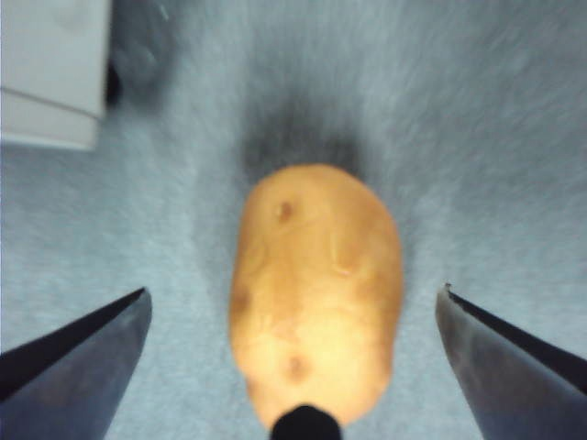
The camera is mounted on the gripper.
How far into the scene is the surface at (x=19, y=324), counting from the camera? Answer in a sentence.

The surface at (x=19, y=324) appears at a camera distance of 8 inches.

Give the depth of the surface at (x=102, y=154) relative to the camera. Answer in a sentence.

The range from the camera to the surface at (x=102, y=154) is 7 inches.

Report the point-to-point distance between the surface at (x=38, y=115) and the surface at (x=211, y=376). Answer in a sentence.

In the real scene, the surface at (x=38, y=115) and the surface at (x=211, y=376) are separated by 5 inches, point to point.

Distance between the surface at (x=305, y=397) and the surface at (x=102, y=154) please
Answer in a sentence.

Between the surface at (x=305, y=397) and the surface at (x=102, y=154), the distance is 5 inches.

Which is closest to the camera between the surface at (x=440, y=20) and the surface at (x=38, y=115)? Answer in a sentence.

Between the surface at (x=440, y=20) and the surface at (x=38, y=115), the lens is nearest to the surface at (x=38, y=115).

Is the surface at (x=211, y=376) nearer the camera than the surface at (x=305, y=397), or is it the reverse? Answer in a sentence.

Comparing how far the surface at (x=211, y=376) and the surface at (x=305, y=397) are from the camera, the nearer is the surface at (x=305, y=397).

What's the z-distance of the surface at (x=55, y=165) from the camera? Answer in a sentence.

The depth of the surface at (x=55, y=165) is 8 inches.

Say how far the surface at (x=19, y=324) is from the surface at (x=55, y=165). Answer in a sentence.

From the surface at (x=19, y=324) to the surface at (x=55, y=165) it is 3 inches.

